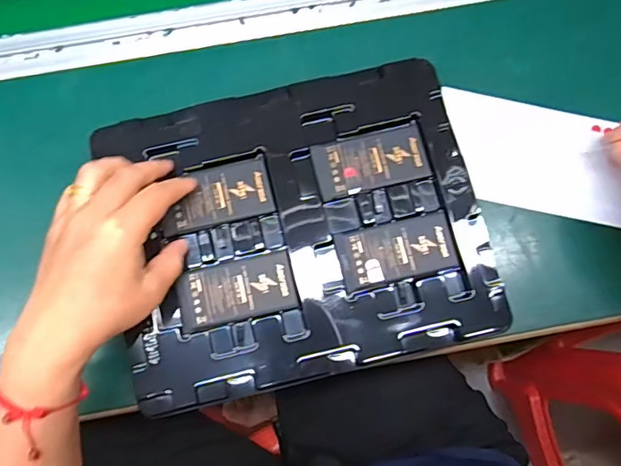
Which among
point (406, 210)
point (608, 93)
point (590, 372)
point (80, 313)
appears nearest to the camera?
point (80, 313)

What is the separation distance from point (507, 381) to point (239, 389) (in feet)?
2.70

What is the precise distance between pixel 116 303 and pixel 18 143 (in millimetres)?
218

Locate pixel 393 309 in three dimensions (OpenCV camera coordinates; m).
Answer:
(0.061, 0.057, 0.393)

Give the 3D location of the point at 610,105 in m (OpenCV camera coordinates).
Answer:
(0.344, -0.147, 0.634)

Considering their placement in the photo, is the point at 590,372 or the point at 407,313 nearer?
the point at 407,313

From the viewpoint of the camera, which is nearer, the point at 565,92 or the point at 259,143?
the point at 259,143

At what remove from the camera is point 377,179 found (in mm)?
407

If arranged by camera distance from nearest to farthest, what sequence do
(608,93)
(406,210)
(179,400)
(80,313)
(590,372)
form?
1. (80,313)
2. (179,400)
3. (406,210)
4. (608,93)
5. (590,372)

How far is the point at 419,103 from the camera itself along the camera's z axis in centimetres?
41.5

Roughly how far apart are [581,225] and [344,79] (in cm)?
23.5

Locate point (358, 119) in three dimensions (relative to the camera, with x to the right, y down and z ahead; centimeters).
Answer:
(3.6, -8.8, 41.3)

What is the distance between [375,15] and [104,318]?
37.0 centimetres

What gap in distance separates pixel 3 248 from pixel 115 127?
146 mm

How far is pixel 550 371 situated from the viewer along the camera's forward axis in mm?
953

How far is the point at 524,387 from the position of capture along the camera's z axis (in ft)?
3.29

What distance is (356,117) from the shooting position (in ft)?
1.35

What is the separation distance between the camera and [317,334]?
37.9cm

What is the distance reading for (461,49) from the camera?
634mm

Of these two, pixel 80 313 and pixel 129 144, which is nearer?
pixel 80 313

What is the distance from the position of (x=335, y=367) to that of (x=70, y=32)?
379 mm

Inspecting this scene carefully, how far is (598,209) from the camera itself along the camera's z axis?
47.5 centimetres

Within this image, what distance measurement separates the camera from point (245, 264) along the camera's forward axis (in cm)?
38.8
